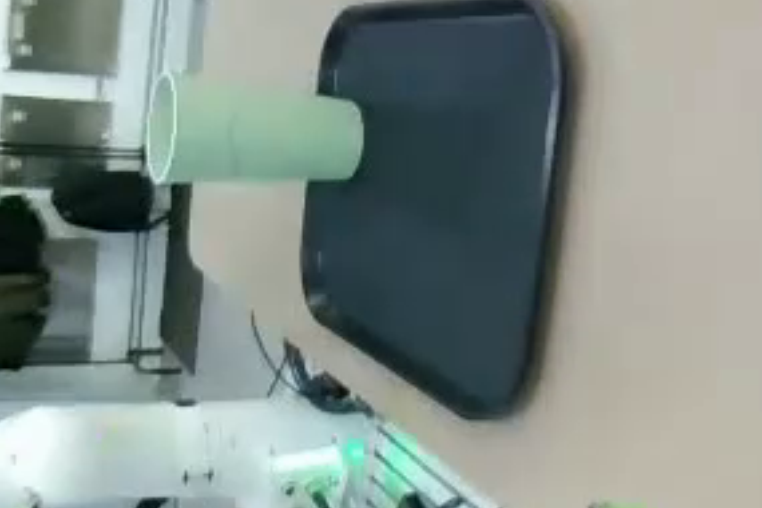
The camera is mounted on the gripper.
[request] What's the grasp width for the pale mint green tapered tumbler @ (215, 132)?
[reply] 6.7 cm.
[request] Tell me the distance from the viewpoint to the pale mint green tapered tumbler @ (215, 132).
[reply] 70.0 cm.
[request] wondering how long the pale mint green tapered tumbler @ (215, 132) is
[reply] 16.8 cm.
